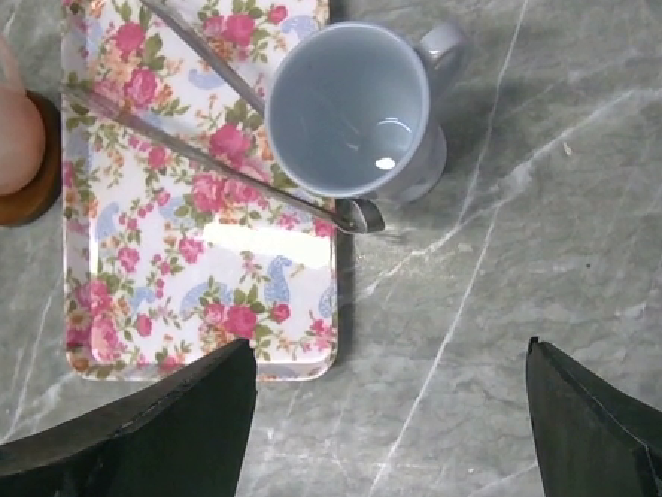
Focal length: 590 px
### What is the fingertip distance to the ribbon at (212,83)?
I don't see the ribbon anywhere in the frame.

### Is the light blue mug at (348,112) positioned to the left or right of the gripper in this frame?
Left

### am i left of the floral tray at (146,224)
No

